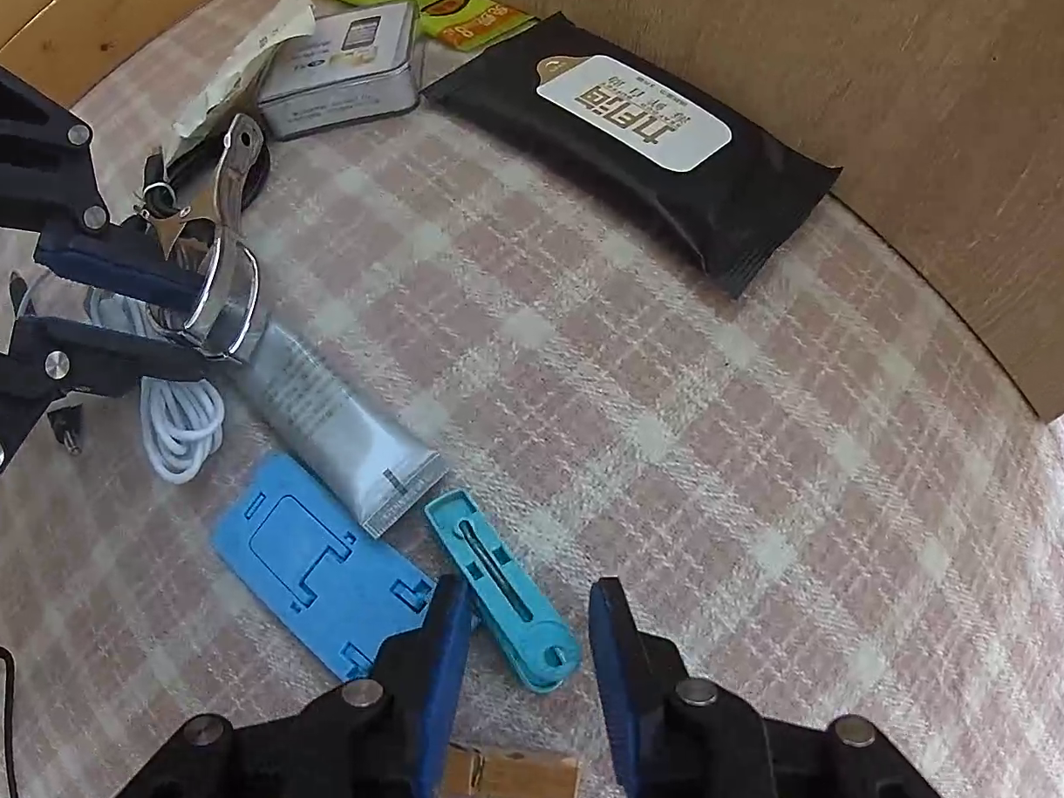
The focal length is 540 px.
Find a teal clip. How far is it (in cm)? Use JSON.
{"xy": [506, 595], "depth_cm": 12.3}
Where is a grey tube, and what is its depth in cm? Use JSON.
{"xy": [331, 416], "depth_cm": 13.7}
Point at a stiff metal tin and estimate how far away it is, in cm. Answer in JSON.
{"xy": [344, 67], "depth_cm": 16.4}
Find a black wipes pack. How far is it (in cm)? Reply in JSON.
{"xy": [632, 124], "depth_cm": 15.7}
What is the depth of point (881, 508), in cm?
12.9
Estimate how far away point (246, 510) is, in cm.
13.5
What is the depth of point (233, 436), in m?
0.144
